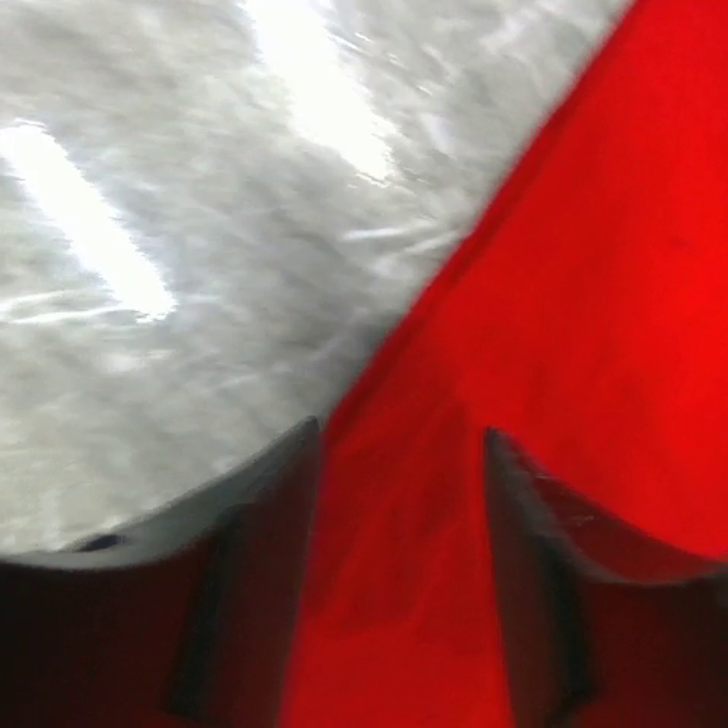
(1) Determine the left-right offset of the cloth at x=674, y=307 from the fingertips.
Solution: Right by 8.0 centimeters
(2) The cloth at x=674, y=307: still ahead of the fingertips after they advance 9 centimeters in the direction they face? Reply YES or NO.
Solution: NO
